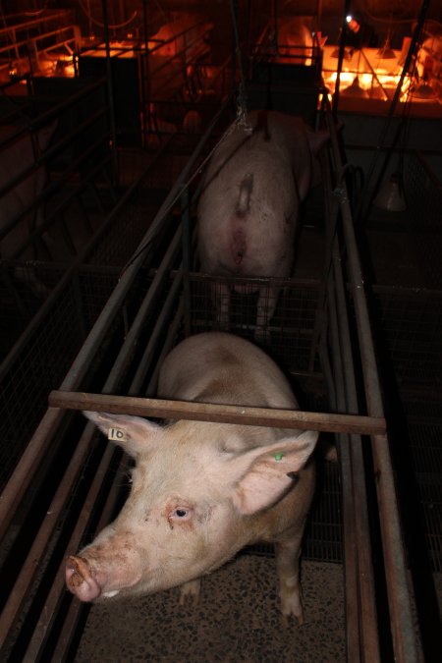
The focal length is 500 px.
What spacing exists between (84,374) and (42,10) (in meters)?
13.7

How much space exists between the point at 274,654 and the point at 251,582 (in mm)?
367

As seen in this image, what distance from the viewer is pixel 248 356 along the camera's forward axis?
2658 millimetres

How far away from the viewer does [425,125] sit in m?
7.04

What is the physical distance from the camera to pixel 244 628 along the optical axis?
2549 millimetres

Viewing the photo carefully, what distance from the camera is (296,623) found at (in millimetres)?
2559

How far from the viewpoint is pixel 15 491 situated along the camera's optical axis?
1212 mm

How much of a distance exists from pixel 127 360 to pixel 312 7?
48.1 ft

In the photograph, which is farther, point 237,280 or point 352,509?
point 237,280

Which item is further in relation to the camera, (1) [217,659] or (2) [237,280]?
(2) [237,280]

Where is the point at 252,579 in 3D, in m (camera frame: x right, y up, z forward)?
(0.18, -1.37, 2.76)

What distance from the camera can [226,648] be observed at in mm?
2469

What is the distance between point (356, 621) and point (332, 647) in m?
1.01

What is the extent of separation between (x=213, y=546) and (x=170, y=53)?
39.0 feet

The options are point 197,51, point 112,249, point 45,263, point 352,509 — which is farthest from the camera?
point 197,51

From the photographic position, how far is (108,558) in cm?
148

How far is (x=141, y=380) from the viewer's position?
8.92 feet

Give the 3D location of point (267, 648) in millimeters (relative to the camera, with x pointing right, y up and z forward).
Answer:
(232, -1579, 2473)

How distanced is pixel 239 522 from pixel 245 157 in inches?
125

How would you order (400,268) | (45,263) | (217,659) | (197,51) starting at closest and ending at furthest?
1. (217,659)
2. (45,263)
3. (400,268)
4. (197,51)

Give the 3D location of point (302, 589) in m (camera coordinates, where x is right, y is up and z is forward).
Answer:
(0.44, -1.40, 2.70)

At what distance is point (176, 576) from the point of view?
1664 mm

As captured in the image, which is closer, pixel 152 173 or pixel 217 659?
pixel 217 659
